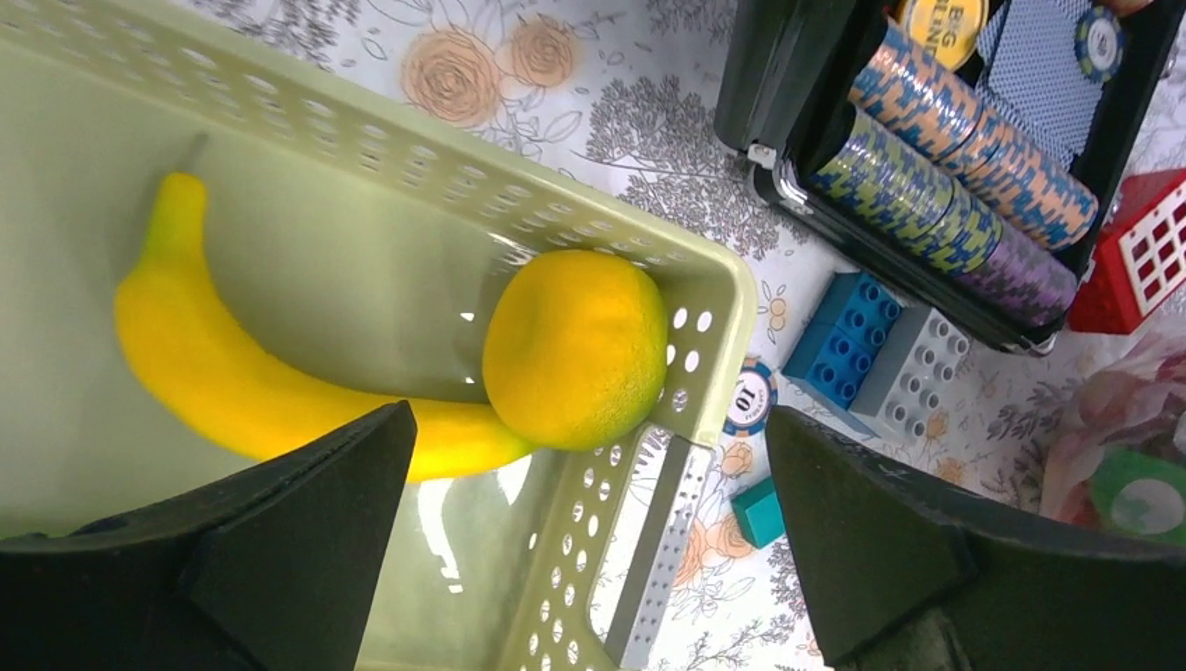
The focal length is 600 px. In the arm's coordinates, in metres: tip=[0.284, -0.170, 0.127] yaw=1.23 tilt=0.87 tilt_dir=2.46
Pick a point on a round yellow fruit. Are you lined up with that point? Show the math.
Round yellow fruit: at (574, 355)
Going straight down, the gripper lands at: (534, 391)
Error right in the picture ≈ 0.012 m
Error up in the picture ≈ 0.012 m
Picture right, in the arm's axes = (cos(yaw), sin(yaw)) = (cos(1.23), sin(1.23)) = (0.334, 0.942)
Picture up, in the arm's axes = (-sin(yaw), cos(yaw)) = (-0.942, 0.334)
Move = error right × picture right + error up × picture up = 0.012 × (0.334, 0.942) + 0.012 × (-0.942, 0.334) = (-0.007, 0.015) m
Target = tip + move = (0.284, -0.170) + (-0.007, 0.015) = (0.277, -0.155) m
Length of the move = √((-0.007)² + 0.015²) = 0.017 m
Lined up (within 0.02 m)? 0.017 < 0.02, so yes
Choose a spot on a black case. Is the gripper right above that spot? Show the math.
Black case: at (804, 42)
Going straight down, the gripper lands at: (534, 391)
Error right in the picture ≈ 0.062 m
Error up in the picture ≈ 0.100 m
Picture right, in the arm's axes = (cos(yaw), sin(yaw)) = (cos(1.23), sin(1.23)) = (0.334, 0.942)
Picture up, in the arm's axes = (-sin(yaw), cos(yaw)) = (-0.942, 0.334)
Move = error right × picture right + error up × picture up = 0.062 × (0.334, 0.942) + 0.100 × (-0.942, 0.334) = (-0.073, 0.092) m
Target = tip + move = (0.284, -0.170) + (-0.073, 0.092) = (0.211, -0.078) m
Length of the move = √((-0.073)² + 0.092²) = 0.117 m
Lined up (within 0.02 m)? 0.117 ≥ 0.02, so no
